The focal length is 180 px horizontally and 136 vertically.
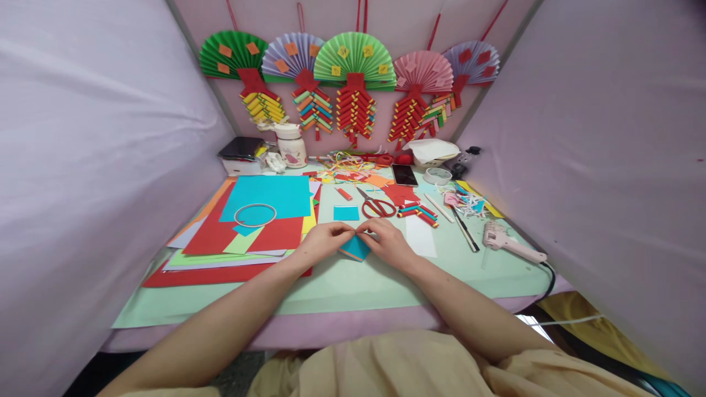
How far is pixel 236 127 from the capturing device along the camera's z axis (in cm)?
55.2

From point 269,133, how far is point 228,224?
41.9cm

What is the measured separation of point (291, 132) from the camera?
0.508 metres

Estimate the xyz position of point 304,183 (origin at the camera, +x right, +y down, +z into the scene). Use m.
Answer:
(-0.157, -0.058, 0.524)

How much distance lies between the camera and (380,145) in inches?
25.72

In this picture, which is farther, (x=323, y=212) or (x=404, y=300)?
(x=323, y=212)

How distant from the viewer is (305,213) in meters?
0.433

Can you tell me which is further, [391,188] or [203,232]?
[391,188]

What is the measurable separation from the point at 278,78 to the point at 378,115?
0.298m

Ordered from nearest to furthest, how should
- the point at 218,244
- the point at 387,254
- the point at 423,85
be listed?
1. the point at 387,254
2. the point at 218,244
3. the point at 423,85

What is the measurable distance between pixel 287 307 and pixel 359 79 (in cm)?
65.2

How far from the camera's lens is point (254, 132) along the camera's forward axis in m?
0.582

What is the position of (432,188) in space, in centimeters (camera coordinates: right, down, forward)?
(24.7, -4.3, 57.8)

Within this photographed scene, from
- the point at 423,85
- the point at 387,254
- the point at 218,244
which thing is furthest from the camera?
the point at 423,85

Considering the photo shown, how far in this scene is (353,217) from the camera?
0.439m

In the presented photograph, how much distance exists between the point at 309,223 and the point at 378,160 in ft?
1.328

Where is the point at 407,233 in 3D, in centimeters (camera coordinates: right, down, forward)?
(12.0, 11.0, 41.8)

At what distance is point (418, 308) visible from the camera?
0.297m

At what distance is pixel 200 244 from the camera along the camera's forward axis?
13.67 inches

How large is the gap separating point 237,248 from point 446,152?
2.304 ft

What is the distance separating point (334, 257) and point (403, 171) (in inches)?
21.97

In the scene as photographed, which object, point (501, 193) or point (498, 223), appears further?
point (501, 193)

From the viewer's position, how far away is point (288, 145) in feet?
1.787
